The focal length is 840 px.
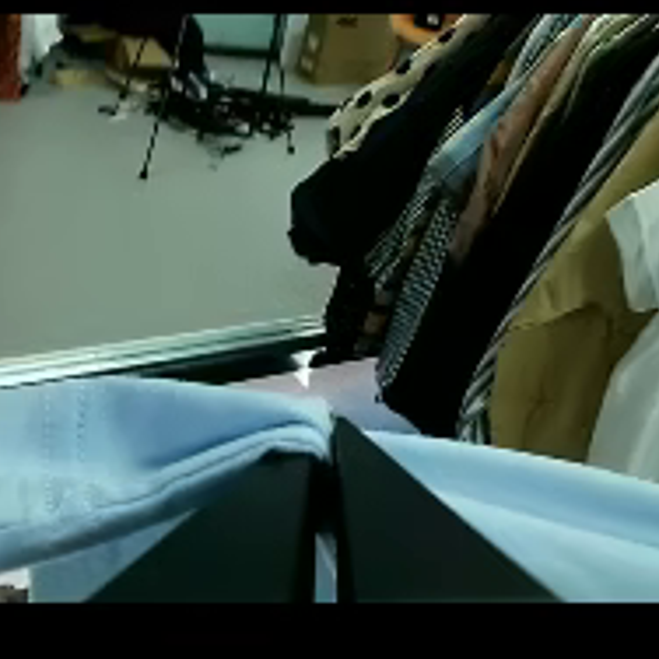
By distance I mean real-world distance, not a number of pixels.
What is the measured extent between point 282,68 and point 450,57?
4.098 m

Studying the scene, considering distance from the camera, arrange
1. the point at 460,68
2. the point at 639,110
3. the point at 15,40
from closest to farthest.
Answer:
the point at 639,110 → the point at 460,68 → the point at 15,40

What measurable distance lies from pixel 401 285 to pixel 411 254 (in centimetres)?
5.8

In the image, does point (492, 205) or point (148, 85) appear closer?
point (492, 205)

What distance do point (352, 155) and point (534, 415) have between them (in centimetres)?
50.2

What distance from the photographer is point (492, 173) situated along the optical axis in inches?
40.99

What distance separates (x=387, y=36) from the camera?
501.7 cm

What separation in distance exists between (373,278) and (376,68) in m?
4.092

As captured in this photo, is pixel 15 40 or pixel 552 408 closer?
pixel 552 408

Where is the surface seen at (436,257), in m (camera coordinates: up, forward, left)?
(0.101, 1.188, -0.150)

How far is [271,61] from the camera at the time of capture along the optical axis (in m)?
5.013

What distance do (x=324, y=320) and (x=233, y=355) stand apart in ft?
0.675

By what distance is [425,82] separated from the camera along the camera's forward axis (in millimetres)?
1201

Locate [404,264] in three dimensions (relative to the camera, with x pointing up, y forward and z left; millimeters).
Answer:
(97, 1259, -112)

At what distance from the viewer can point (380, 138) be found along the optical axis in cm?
122.5

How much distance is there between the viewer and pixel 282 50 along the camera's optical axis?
5017 mm

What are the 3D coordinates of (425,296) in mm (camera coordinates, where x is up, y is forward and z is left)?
(48, 1210, -138)

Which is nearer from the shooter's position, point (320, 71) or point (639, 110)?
point (639, 110)

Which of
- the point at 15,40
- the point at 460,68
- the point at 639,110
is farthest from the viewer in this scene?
the point at 15,40

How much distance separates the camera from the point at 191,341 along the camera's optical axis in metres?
1.305

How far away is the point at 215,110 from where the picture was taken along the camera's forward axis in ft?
14.825

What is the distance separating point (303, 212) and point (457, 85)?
0.962 ft

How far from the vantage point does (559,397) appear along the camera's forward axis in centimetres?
91.9
